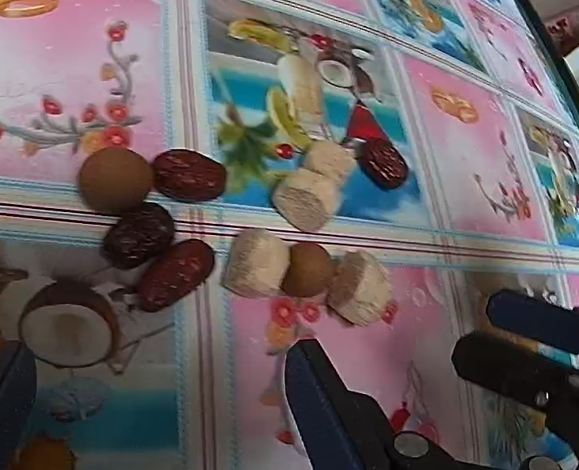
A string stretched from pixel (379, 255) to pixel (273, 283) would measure 7.7 centimetres.
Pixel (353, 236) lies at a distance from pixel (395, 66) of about 14.0 centimetres.
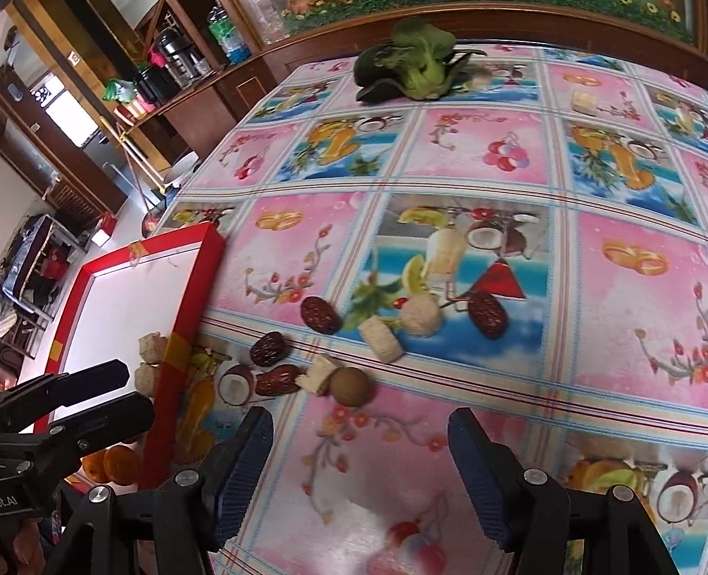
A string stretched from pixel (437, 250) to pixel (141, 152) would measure 223.4 centimetres.
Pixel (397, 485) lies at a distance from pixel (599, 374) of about 12.5 centimetres.
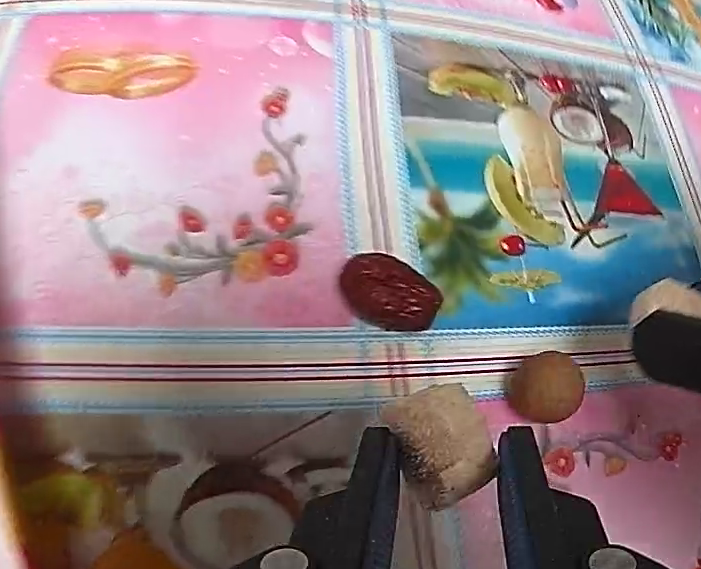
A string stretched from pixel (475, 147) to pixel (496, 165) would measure 1.0 centimetres.
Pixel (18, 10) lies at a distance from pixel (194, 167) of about 11.1 centimetres.
